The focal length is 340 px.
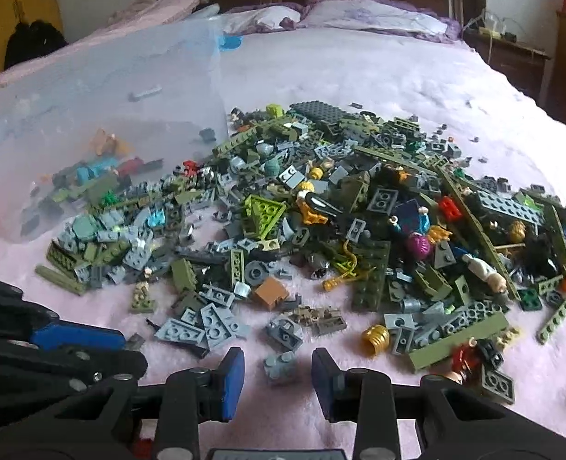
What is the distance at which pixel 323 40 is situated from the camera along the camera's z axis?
1.049 m

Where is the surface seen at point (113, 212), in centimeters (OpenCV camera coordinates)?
(-13.8, -1.7, 25.8)

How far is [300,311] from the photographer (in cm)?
19.1

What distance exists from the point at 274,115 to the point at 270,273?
232 millimetres

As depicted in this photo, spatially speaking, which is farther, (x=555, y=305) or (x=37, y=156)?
(x=37, y=156)

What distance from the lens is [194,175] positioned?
29.8 centimetres

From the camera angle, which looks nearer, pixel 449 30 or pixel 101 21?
pixel 449 30

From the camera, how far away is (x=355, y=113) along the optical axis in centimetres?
41.6

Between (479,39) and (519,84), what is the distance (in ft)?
0.966

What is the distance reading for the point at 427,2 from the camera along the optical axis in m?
1.416

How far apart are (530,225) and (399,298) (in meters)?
0.126

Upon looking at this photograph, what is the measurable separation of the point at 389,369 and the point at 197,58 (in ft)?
0.918

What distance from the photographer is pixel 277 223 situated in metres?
0.243

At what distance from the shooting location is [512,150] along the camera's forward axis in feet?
1.149

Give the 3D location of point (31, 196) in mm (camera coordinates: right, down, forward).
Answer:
(-226, -38, 252)

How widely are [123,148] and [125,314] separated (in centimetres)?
15.9

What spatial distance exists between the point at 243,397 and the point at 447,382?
0.104 m

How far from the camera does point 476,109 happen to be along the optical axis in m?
0.471

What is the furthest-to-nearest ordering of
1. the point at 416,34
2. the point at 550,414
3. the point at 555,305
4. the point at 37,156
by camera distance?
1. the point at 416,34
2. the point at 37,156
3. the point at 555,305
4. the point at 550,414

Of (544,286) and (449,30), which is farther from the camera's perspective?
(449,30)

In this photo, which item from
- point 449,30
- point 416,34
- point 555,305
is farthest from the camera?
point 449,30

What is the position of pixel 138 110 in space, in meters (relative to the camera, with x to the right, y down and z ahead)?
(-0.123, -0.107, 0.269)

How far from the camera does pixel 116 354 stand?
0.149 m
